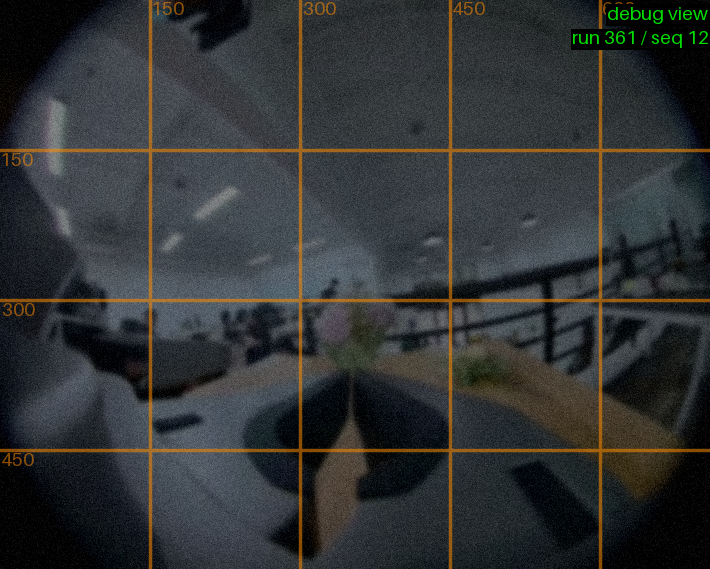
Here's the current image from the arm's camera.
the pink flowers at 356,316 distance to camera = 0.2 m
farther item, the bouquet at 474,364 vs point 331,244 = Point 331,244
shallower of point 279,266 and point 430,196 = Point 430,196
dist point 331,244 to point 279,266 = 2.2 m
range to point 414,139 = 2.3 m
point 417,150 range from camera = 2.6 m
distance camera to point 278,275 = 6.1 m
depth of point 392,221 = 5.4 m
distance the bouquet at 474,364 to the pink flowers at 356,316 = 0.4 m
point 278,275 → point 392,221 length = 4.6 m
